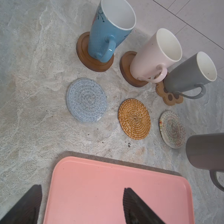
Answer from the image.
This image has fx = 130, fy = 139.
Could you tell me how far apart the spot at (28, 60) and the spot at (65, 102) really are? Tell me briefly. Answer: Best guess: 12.0 cm.
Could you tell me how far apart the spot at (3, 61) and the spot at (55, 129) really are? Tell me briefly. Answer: Best guess: 17.0 cm.
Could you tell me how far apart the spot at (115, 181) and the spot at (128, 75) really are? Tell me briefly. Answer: Best guess: 26.8 cm.
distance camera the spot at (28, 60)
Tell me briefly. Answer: Close to 25.0 cm.
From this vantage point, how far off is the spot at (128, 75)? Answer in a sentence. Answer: It's roughly 39.1 cm from the lens.
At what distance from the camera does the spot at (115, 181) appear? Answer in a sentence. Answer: That's 28.5 cm.
